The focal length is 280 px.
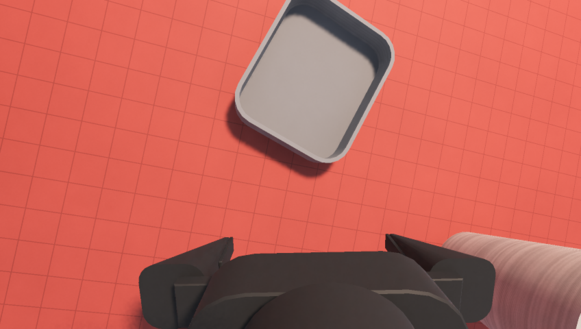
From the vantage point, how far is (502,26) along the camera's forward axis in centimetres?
25.3

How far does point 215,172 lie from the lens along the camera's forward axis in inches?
8.17

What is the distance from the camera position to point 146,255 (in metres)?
0.199

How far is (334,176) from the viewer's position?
22.5 cm

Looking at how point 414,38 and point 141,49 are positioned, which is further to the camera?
point 414,38

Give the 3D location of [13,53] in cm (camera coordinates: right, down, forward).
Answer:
(-17.8, -7.1, 18.3)

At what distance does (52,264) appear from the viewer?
0.188m

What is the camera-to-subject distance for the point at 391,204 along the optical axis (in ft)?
0.768

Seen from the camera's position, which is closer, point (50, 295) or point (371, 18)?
point (50, 295)

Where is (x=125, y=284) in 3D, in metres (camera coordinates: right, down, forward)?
(-0.114, 0.083, 0.197)

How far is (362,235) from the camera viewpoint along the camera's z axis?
0.229 meters

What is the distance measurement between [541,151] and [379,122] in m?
0.163

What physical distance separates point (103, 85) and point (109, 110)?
0.017 meters

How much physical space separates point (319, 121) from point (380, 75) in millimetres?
57

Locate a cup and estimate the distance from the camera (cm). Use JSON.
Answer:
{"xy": [527, 281], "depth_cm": 16.2}

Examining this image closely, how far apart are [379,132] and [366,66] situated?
0.176 feet

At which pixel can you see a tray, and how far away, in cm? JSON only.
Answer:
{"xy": [314, 79], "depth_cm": 21.8}

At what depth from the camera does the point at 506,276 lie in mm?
175
